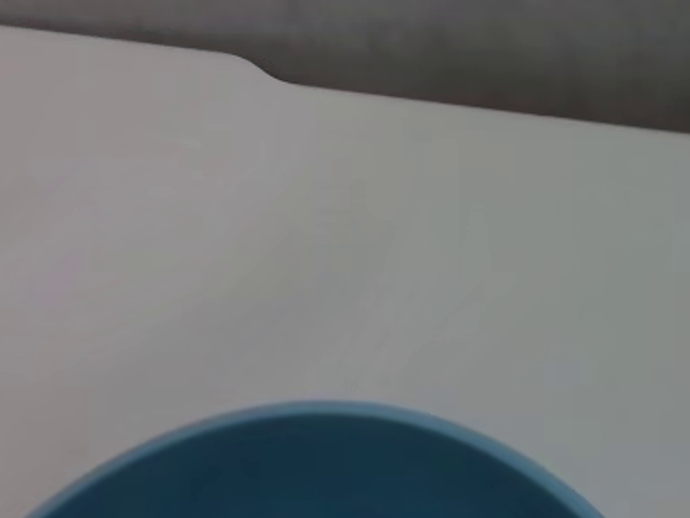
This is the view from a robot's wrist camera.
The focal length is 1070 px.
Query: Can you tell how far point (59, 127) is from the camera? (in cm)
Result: 59.5 cm.
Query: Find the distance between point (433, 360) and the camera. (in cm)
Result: 41.1 cm.
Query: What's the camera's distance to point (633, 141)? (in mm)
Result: 512 mm.
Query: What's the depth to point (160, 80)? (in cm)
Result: 62.4 cm.
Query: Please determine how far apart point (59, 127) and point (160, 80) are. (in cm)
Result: 6.4 cm.
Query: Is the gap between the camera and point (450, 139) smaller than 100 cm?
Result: Yes.
